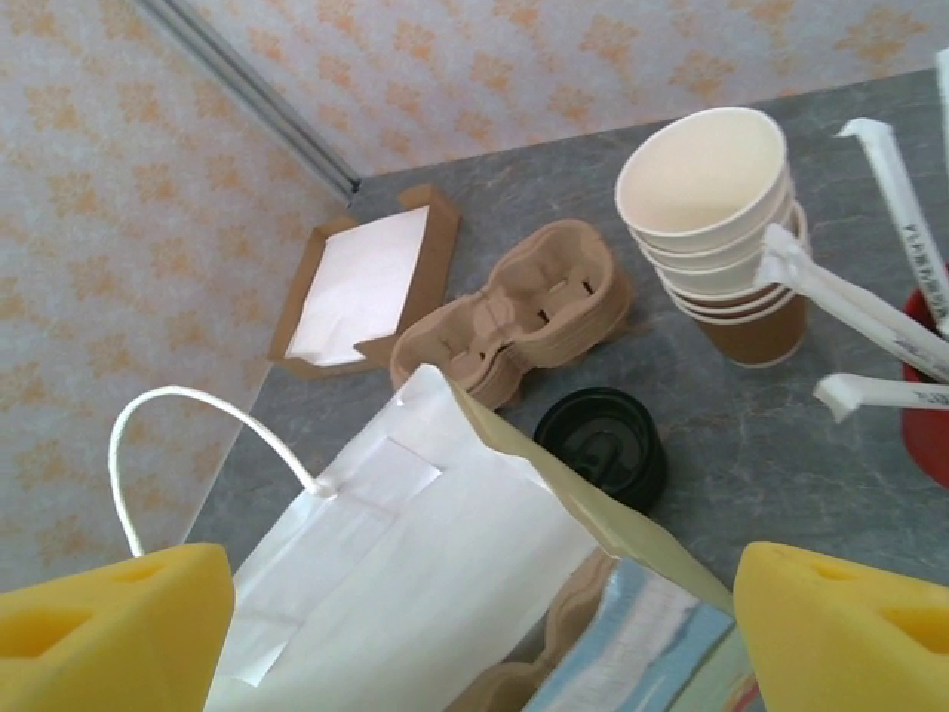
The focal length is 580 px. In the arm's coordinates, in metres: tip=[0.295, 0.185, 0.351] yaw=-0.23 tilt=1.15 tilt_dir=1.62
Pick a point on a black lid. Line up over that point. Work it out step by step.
Black lid: pixel (598, 430)
Spot straight below the gripper: (797, 701)
Error right in the picture ≈ -0.080 m
Error up in the picture ≈ 0.175 m
Picture right, in the arm's axes = (cos(yaw), sin(yaw)) = (cos(-0.23), sin(-0.23)) = (0.974, -0.228)
Picture up, in the arm's axes = (-sin(yaw), cos(yaw)) = (0.228, 0.974)
Move = error right × picture right + error up × picture up = -0.080 × (0.974, -0.228) + 0.175 × (0.228, 0.974) = (-0.038, 0.189) m
New position = tip + move = (0.295, 0.185) + (-0.038, 0.189) = (0.257, 0.374) m
Length of the move = √((-0.038)² + 0.189²) = 0.193 m
Lined up already (within 0.02 m)? 0.193 ≥ 0.02, so no
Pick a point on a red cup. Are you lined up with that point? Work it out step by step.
Red cup: pixel (924, 426)
Spot straight below the gripper: (797, 701)
Error right in the picture ≈ 0.105 m
Error up in the picture ≈ 0.114 m
Picture right, in the arm's axes = (cos(yaw), sin(yaw)) = (cos(-0.23), sin(-0.23)) = (0.974, -0.228)
Picture up, in the arm's axes = (-sin(yaw), cos(yaw)) = (0.228, 0.974)
Move = error right × picture right + error up × picture up = 0.105 × (0.974, -0.228) + 0.114 × (0.228, 0.974) = (0.128, 0.087) m
New position = tip + move = (0.295, 0.185) + (0.128, 0.087) = (0.423, 0.272) m
Length of the move = √(0.128² + 0.087²) = 0.155 m
Lined up (within 0.02 m)? 0.155 ≥ 0.02, so no
